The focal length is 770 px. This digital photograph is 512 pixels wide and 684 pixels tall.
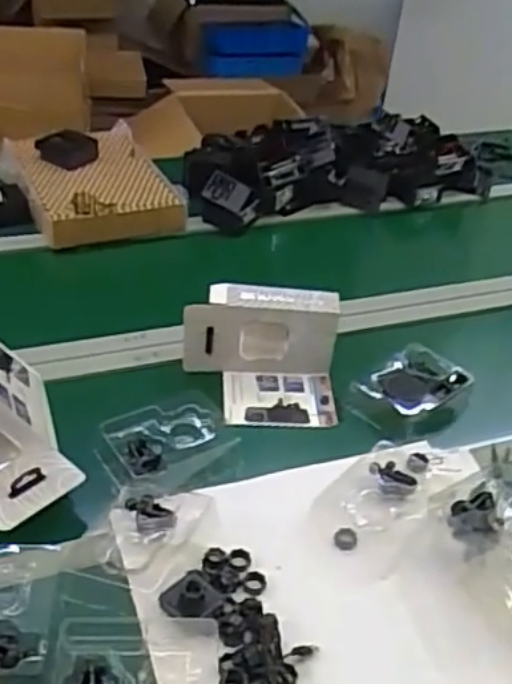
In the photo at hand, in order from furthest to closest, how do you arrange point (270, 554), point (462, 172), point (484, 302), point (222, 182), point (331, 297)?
point (462, 172)
point (222, 182)
point (484, 302)
point (331, 297)
point (270, 554)

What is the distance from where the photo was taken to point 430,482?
0.911 metres

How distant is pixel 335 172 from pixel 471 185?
33.1cm

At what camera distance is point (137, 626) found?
0.753 metres

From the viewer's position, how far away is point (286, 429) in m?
1.067

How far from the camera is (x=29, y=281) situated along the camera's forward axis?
1436mm

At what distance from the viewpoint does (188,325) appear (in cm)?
110.8

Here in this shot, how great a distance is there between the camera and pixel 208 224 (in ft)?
5.016

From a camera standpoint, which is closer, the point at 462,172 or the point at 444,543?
the point at 444,543

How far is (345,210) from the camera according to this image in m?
1.632

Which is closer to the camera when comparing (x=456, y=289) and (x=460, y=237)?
(x=456, y=289)

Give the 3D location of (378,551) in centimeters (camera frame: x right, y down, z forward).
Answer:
(14.5, 24.7, 88.7)

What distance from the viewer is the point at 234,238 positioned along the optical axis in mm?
1536

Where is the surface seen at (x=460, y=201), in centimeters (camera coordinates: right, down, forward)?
(44.5, -30.2, 171.2)

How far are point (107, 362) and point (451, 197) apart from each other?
909mm

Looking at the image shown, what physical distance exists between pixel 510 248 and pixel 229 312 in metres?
1.036

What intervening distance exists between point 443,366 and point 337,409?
0.168 metres

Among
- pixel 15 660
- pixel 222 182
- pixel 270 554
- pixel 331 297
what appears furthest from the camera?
pixel 222 182

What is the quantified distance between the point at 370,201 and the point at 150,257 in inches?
18.74

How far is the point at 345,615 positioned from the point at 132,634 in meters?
0.234

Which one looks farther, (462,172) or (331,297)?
(462,172)

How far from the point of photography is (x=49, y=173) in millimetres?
1613

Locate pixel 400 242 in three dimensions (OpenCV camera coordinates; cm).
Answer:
(32.1, -21.6, 173.2)
